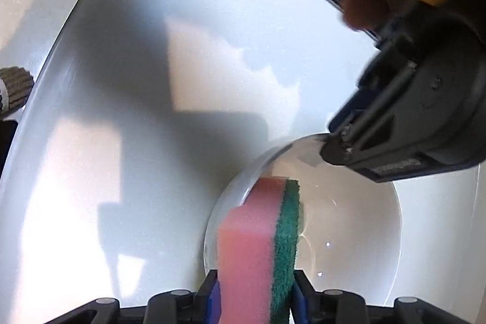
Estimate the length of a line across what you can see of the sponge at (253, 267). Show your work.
Real size ≈ 2.8 cm
Edges: (218, 264), (293, 271)
Size in pixels = √((293 - 218)² + (271 - 264)²) = 75 px
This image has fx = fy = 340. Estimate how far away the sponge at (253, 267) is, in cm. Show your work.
Distance from the camera = focal length · real size / size in pixels = 340 · 2.8 / 75 = 12.7 cm
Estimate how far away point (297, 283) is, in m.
0.13
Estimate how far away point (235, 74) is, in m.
0.25
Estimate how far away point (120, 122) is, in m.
0.21
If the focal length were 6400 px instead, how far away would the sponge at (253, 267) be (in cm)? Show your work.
Distance from the camera = focal length · real size / size in pixels = 6400 · 2.8 / 75 = 238.9 cm
